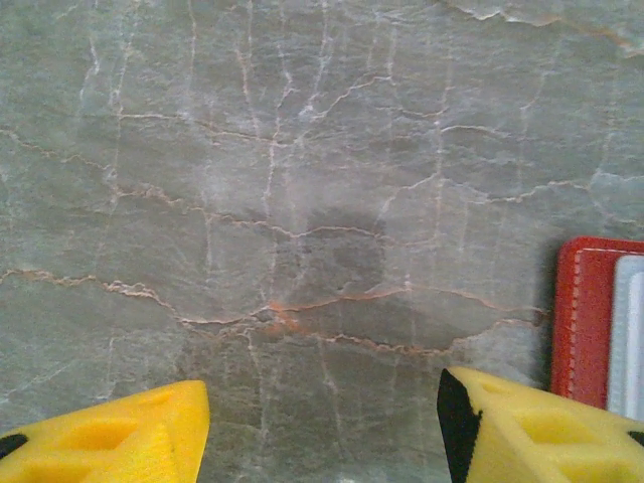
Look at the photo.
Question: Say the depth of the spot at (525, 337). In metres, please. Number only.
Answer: 0.106

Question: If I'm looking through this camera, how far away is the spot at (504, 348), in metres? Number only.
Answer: 0.106

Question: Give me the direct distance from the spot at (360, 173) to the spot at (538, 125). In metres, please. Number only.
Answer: 0.050

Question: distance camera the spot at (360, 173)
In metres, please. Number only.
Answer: 0.108

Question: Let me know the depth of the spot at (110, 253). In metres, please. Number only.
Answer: 0.109

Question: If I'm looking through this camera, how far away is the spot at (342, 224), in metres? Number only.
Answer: 0.108

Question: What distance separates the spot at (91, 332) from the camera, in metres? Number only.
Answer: 0.109

